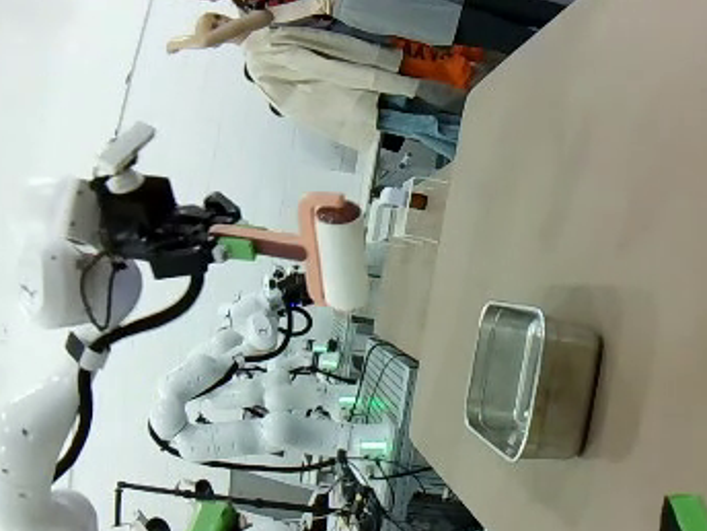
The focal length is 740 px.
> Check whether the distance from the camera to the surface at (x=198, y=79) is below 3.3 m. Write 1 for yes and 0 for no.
0
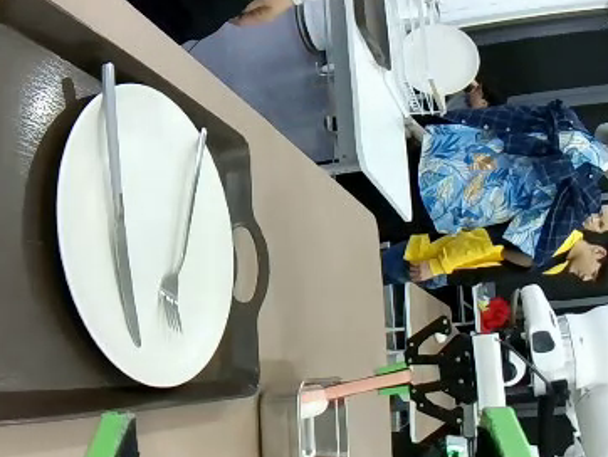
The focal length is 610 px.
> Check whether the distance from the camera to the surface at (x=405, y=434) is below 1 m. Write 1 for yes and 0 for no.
0
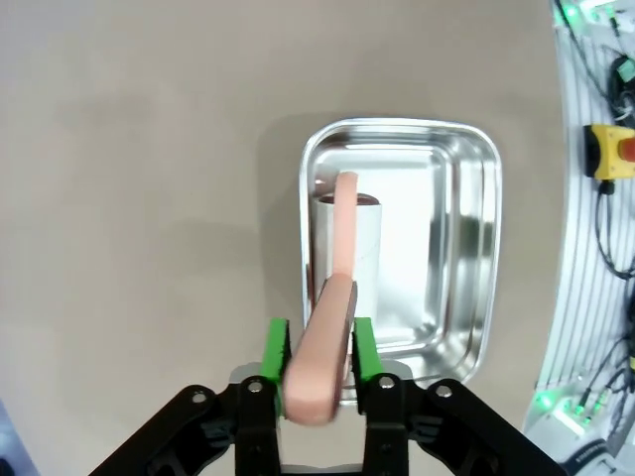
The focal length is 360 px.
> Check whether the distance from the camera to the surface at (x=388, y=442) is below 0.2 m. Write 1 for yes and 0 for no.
1
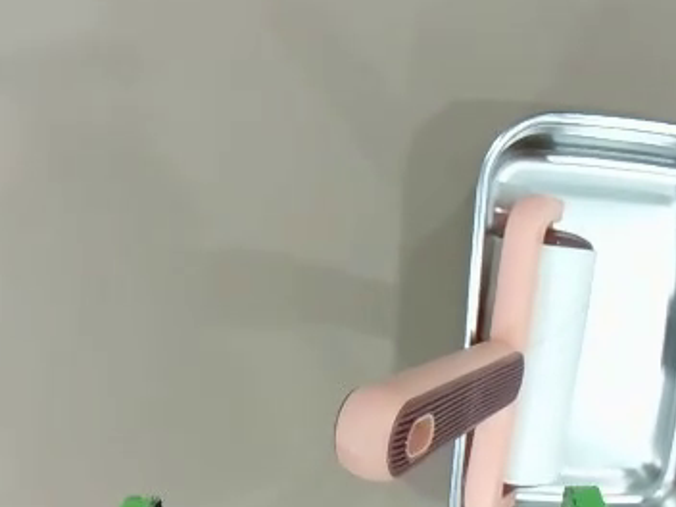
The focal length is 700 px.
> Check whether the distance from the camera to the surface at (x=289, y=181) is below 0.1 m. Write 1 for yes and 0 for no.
0
